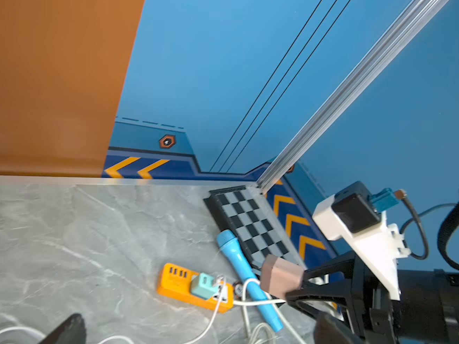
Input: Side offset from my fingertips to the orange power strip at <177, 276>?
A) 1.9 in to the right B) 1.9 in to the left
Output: B)
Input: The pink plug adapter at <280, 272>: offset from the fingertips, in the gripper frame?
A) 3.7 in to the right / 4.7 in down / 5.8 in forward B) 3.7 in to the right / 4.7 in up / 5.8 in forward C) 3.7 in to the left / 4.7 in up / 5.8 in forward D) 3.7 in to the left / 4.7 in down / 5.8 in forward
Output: A)
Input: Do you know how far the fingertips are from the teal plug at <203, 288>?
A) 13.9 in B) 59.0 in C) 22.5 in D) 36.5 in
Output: A)
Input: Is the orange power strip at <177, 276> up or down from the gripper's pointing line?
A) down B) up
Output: A)
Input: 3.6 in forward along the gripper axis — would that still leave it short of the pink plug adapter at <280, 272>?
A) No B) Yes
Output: B)
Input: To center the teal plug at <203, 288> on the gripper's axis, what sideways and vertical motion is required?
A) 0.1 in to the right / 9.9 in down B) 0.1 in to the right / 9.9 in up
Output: A)
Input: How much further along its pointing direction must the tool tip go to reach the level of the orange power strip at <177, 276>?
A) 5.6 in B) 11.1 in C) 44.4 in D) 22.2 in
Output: B)
